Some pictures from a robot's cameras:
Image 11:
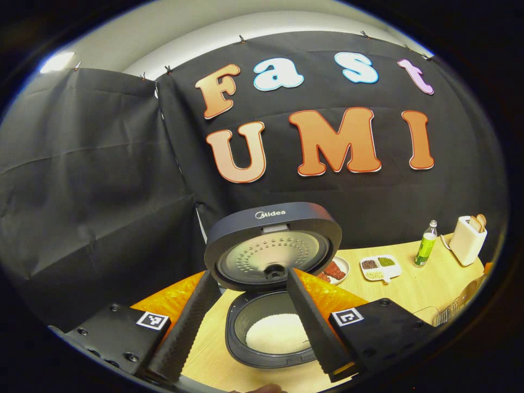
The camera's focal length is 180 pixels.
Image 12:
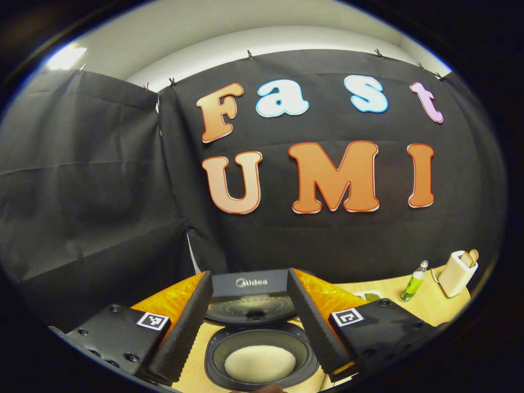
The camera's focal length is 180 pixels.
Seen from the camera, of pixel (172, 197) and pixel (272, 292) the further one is pixel (172, 197).
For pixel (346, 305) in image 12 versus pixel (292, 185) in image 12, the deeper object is pixel (292, 185) in image 12.
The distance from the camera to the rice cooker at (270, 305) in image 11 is 34.8 centimetres.
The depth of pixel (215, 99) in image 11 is 80.0 centimetres.
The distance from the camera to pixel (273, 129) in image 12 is 74.5 centimetres.
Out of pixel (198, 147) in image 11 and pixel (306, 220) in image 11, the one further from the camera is pixel (198, 147) in image 11.
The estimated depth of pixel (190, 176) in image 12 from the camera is 95.2 centimetres.
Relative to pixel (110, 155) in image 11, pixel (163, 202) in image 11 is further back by 28.0 centimetres.
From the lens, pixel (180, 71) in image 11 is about 81.0 centimetres away.
